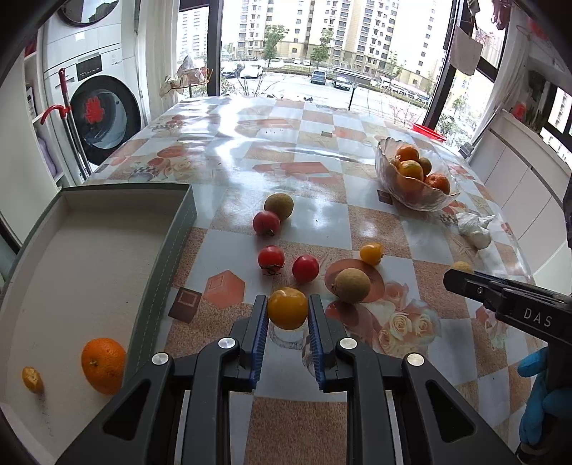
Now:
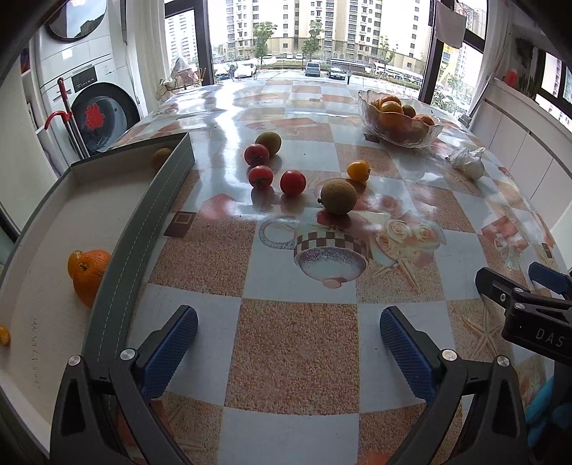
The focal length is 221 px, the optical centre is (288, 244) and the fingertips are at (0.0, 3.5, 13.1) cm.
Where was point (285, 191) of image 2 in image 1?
[296, 278]
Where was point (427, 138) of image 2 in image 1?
[440, 202]
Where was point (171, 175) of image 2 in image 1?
[175, 240]
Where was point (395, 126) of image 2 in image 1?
[413, 192]
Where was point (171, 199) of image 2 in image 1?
[174, 269]
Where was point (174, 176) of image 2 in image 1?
[177, 241]
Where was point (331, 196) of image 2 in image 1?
[343, 291]
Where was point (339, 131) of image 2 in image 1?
[352, 186]
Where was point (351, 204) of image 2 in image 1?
[361, 298]
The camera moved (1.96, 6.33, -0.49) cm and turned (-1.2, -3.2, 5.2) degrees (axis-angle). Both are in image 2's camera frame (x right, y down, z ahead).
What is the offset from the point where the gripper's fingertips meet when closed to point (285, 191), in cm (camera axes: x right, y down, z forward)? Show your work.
Match in image 1: (296, 278)
Lens distortion: small
Corrected for the turn = (296, 278) rotated by (1.2, 3.2, -5.2) degrees = (311, 272)
Shift in y = 272 - 191 = 81 px
Pixels from centre = 272 - 244 = 28 px
Depth = (focal length * move down - pixels from centre * move ahead) / shift = (221 * 6.33 - 28 * (-0.49)) / 81 = (1398.93 - (-13.72)) / 81 = 1412.65 / 81 = 17.4 cm
Right of the camera = (x - centre x) * depth / focal length = (285 - 288) * 17.4 / 221 = -0.2 cm
Down from the camera = (y - centre y) * depth / focal length = (191 - 244) * 17.4 / 221 = -4.2 cm
From the fingertips = (right, down, depth) - fingertips = (-0.2, -4.2, 17.4) - (0.0, 3.5, 13.1) = (-0.2, -7.7, 4.3) cm
Between the fingers? no
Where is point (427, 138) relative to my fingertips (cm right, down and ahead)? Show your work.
Match in image 1: (440, 202)
Lens distortion: too large to triangulate
Estimated depth ~ 21.1 cm
Right of the camera ~ 17.3 cm
Down from the camera ~ -13.2 cm
From the fingertips = (right, down, depth) - fingertips = (17.3, -13.2, 21.1) - (0.0, 3.5, 13.1) = (17.3, -16.7, 8.0) cm
Between the fingers? no
